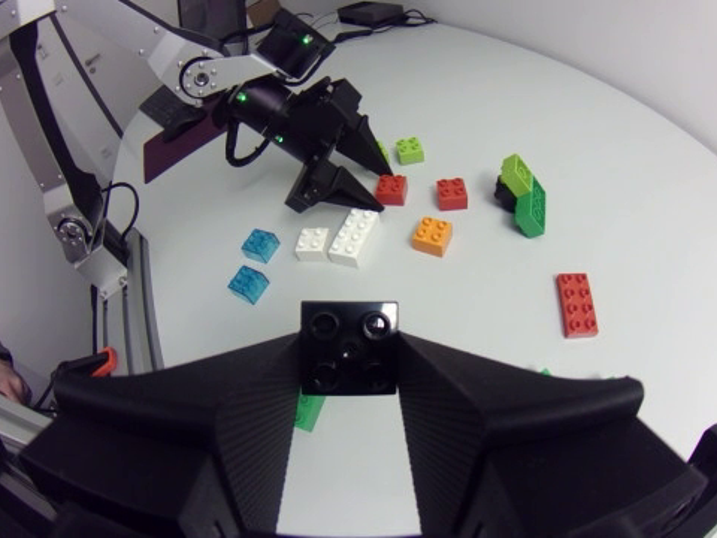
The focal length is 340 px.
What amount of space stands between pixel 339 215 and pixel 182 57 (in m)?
0.250

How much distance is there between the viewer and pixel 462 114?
1.544 ft

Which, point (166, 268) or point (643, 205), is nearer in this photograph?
point (643, 205)

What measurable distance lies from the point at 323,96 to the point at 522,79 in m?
0.452

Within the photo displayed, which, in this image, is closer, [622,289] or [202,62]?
[202,62]

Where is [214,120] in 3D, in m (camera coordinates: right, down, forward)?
(-0.151, -0.154, 0.309)

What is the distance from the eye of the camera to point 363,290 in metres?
0.333

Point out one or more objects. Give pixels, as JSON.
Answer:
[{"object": "black brick", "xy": [348, 347]}]

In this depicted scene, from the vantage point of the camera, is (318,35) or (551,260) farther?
(551,260)

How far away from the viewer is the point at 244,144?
56.2 centimetres

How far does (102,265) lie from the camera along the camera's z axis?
348mm

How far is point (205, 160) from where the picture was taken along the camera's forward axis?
0.565 meters

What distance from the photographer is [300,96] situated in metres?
0.293

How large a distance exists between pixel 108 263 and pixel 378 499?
1.333ft

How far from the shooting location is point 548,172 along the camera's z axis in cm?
36.7

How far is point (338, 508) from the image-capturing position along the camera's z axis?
22.0 centimetres

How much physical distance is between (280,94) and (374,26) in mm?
765

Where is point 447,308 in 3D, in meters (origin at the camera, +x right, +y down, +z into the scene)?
(0.081, 0.036, 0.302)
